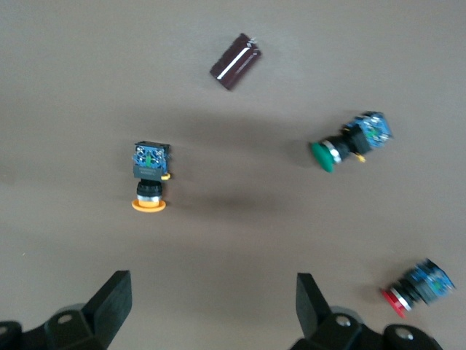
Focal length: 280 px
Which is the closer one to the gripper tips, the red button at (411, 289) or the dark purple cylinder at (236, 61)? the dark purple cylinder
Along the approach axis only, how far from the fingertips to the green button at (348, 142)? 15.0 centimetres
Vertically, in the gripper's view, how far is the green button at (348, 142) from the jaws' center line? up by 7.9 centimetres
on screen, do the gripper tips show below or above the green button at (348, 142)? below
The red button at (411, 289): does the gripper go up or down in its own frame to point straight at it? down
